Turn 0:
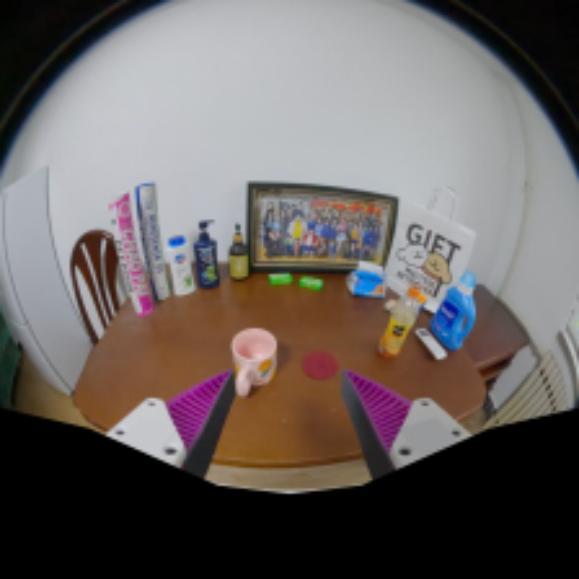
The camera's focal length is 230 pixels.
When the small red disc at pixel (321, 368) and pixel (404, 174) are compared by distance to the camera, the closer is the small red disc at pixel (321, 368).
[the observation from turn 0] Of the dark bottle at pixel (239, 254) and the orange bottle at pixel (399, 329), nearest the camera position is the orange bottle.
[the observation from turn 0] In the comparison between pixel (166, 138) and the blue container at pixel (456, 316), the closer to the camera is the blue container at pixel (456, 316).
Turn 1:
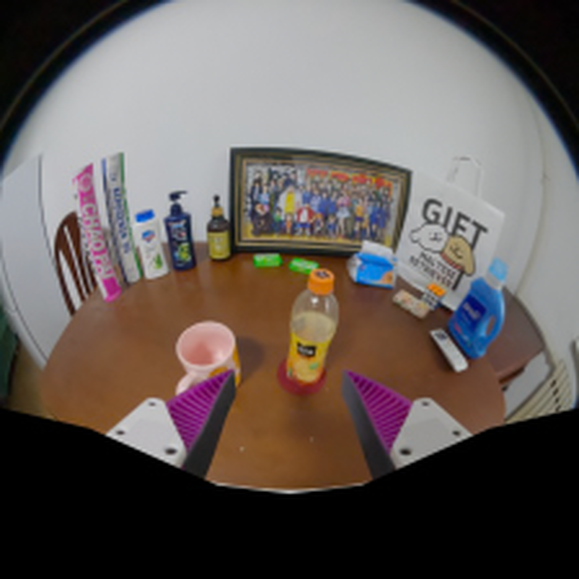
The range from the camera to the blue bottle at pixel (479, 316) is 0.397 m.
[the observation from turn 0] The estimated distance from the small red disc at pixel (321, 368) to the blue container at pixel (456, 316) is 0.452 m.
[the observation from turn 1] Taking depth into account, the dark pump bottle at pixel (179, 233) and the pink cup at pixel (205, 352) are 0.378 m apart.
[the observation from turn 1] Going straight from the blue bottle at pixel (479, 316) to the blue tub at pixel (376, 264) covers 0.344 m.
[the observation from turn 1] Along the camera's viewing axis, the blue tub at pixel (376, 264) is 0.636 m out.
